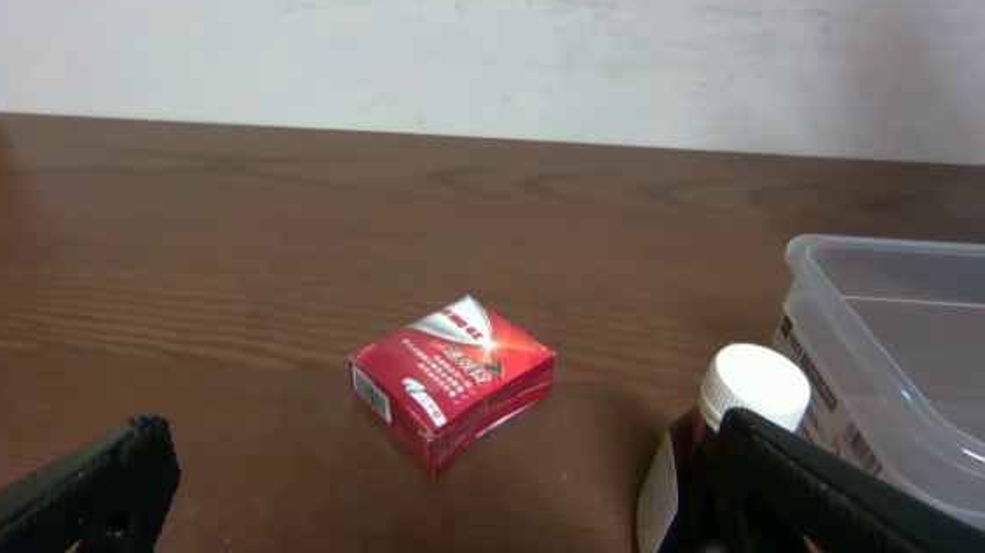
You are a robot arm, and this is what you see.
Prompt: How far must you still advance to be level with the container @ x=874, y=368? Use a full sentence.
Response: Counting only the direction the gripper points, the container @ x=874, y=368 is ahead of the jaw tips by 4.2 in.

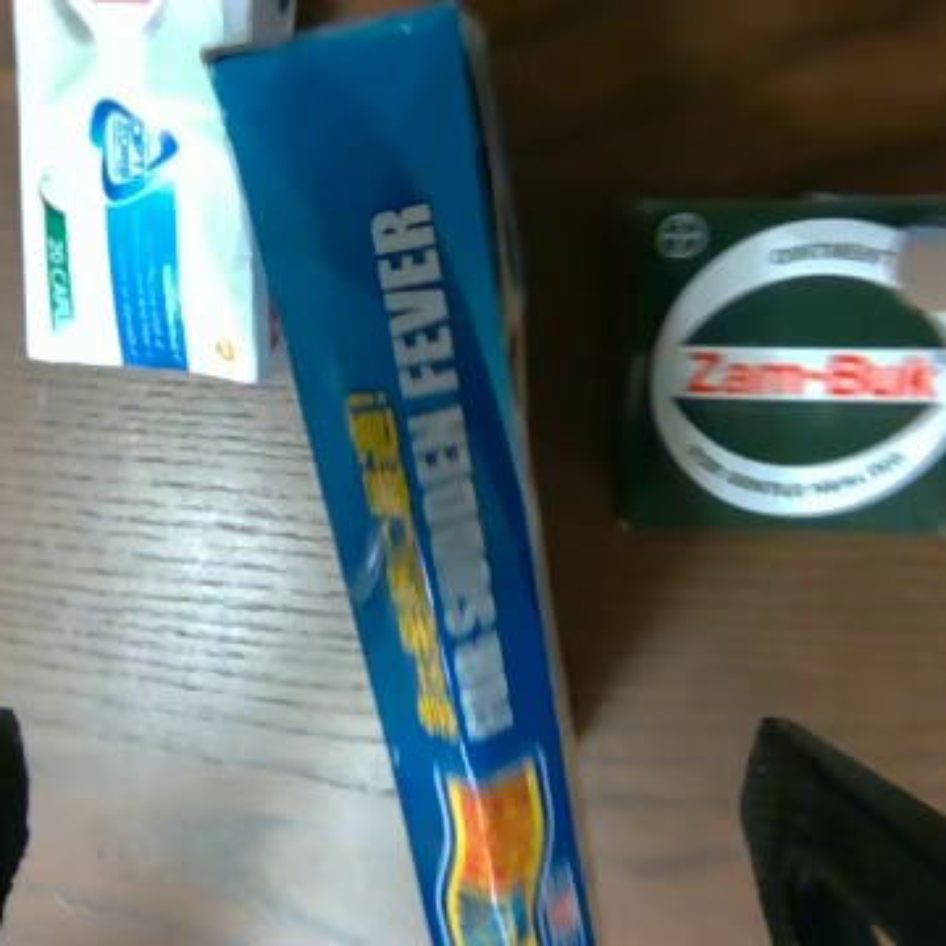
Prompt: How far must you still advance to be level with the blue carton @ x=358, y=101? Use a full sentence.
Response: Counting only the direction the gripper points, the blue carton @ x=358, y=101 is ahead of the jaw tips by 0.4 in.

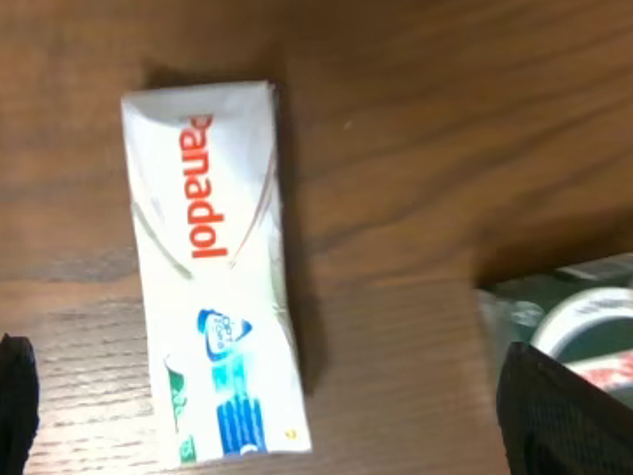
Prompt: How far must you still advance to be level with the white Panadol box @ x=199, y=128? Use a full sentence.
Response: Counting only the direction the gripper points, the white Panadol box @ x=199, y=128 is ahead of the jaw tips by 3.9 in.

